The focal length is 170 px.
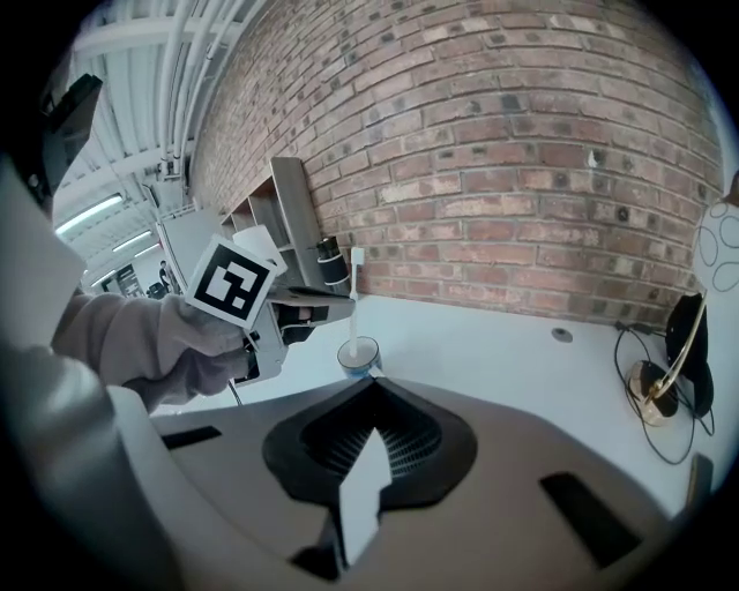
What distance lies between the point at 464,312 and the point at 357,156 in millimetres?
570

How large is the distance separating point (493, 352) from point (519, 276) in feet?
0.683

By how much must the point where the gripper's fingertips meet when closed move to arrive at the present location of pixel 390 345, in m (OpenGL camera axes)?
(0.054, -0.078, -0.343)

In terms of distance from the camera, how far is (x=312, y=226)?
2.123ft

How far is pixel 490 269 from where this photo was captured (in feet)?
1.351

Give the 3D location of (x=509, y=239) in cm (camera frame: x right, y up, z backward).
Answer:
(33.0, 13.7, -35.0)

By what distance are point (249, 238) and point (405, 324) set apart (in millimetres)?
561

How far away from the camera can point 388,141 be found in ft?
1.253

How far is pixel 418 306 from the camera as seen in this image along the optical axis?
0.565 m

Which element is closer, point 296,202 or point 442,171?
point 442,171

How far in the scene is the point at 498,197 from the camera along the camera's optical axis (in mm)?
322

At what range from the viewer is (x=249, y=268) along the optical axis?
0.133 metres

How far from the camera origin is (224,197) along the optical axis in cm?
113.3

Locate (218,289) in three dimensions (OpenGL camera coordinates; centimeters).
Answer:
(-13.1, 0.6, -12.1)

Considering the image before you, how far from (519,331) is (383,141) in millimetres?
617

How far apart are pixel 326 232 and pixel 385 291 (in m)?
0.338

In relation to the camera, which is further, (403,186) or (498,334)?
(403,186)

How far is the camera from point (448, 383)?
1.043ft

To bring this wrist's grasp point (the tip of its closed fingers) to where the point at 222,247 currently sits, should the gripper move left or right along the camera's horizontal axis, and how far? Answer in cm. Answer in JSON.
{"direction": "left", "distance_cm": 11.8}

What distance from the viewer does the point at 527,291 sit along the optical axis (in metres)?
0.376

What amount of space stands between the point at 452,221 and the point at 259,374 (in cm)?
50.0

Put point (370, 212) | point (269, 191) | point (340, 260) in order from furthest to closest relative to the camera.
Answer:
point (269, 191) → point (340, 260) → point (370, 212)

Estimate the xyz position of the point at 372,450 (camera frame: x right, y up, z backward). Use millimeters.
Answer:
(-1, -262, -240)

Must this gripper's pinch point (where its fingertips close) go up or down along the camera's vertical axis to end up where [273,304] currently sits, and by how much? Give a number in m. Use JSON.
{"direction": "up", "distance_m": 0.045}

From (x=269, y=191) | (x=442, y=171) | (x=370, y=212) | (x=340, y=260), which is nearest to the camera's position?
(x=442, y=171)

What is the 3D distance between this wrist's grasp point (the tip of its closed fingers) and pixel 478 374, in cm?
32.4

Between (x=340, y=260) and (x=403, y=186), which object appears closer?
(x=403, y=186)
